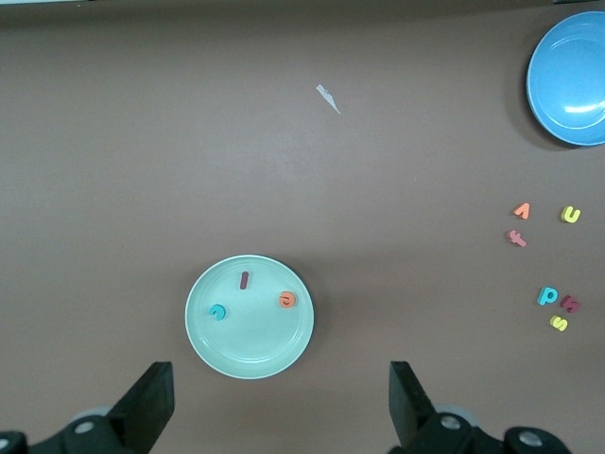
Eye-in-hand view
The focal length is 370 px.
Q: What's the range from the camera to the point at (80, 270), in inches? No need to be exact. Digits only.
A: 22
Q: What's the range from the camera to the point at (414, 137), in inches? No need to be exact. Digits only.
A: 22
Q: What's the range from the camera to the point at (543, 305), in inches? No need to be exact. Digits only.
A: 24
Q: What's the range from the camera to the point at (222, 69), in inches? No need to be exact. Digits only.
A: 21
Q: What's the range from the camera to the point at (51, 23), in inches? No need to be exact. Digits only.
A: 21
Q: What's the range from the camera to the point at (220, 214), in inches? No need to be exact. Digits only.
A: 22
